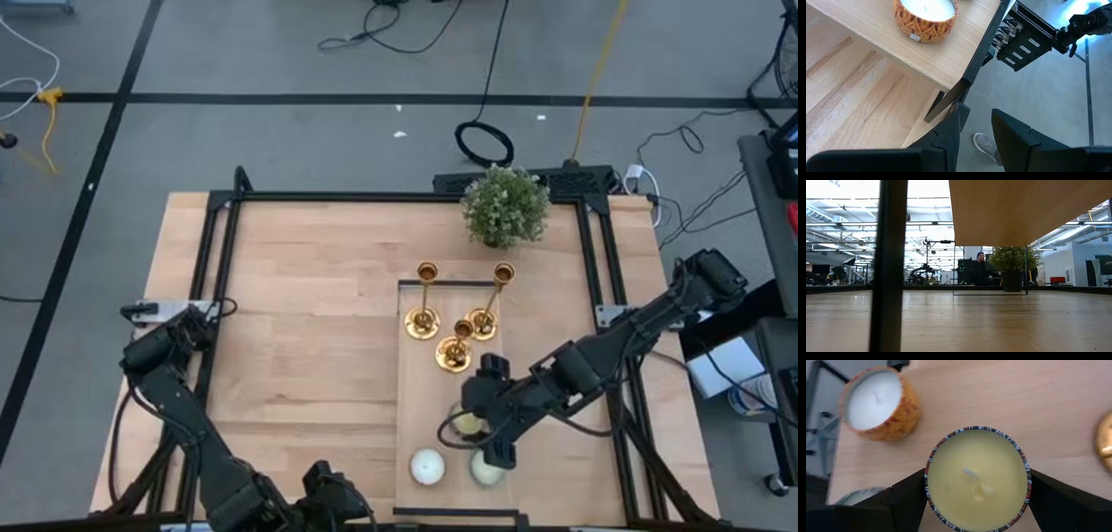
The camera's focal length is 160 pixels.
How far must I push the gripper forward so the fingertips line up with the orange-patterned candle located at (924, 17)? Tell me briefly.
I'd say 2.3 in.
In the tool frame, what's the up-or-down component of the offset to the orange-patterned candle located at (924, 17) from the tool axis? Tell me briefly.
Looks like 2.7 in up.
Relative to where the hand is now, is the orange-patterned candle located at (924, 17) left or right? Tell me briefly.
Left!
